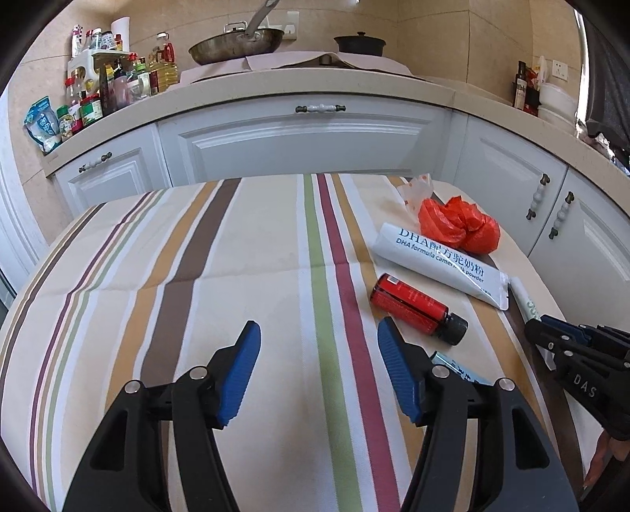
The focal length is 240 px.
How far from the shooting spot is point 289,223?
25.0cm

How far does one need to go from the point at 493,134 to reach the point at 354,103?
0.373 m

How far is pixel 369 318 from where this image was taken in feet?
0.535

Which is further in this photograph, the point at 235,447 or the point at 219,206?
the point at 219,206

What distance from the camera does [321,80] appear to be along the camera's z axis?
0.424 m

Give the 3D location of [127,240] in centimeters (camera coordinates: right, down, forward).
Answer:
(-24.5, -3.2, 23.8)

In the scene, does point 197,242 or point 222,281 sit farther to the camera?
point 197,242

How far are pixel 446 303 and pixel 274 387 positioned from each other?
0.461 feet

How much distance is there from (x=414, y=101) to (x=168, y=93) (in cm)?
60.4

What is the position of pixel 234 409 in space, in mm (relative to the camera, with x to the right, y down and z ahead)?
(-30, 52, 72)

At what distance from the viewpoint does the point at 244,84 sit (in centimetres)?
39.1

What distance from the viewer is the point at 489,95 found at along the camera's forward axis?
0.539m

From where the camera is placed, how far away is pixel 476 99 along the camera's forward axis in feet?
1.365

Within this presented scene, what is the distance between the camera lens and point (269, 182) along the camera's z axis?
1.077 ft

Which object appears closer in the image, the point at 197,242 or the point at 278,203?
the point at 197,242

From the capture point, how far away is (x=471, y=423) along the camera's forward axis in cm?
10.1

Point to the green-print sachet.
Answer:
(525, 299)

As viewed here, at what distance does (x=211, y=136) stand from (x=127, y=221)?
1.005ft
